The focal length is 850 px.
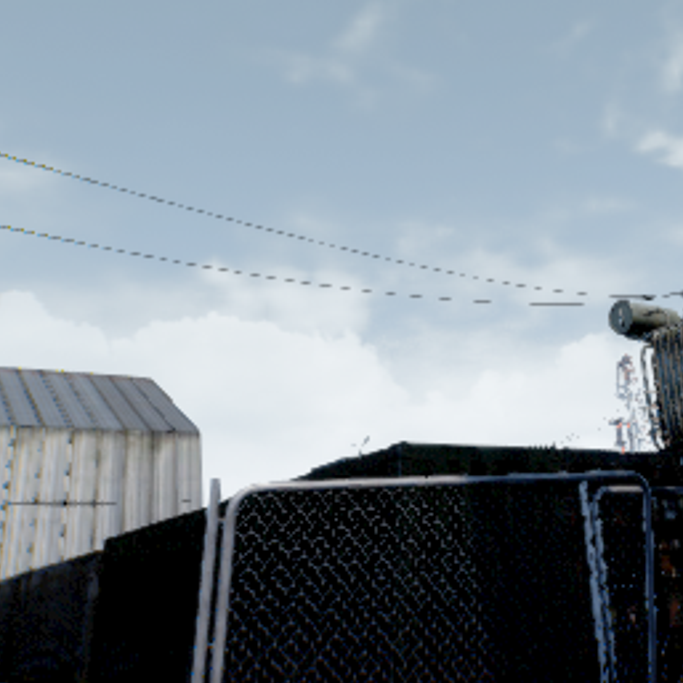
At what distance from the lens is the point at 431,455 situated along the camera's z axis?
10.9 meters

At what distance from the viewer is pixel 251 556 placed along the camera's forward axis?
14318 millimetres

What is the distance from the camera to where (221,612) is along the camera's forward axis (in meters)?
6.44

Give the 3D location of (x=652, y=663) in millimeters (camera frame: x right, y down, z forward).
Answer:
(2672, 2624, 7380)

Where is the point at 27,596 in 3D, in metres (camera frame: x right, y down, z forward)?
(-8.83, 7.16, 30.15)

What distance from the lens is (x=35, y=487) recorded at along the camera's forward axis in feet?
170

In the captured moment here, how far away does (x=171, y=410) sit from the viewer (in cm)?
6081

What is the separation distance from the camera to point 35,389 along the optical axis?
6025 centimetres

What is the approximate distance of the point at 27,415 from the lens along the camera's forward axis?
5464cm

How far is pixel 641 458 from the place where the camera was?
41.4 ft

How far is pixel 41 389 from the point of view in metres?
60.5
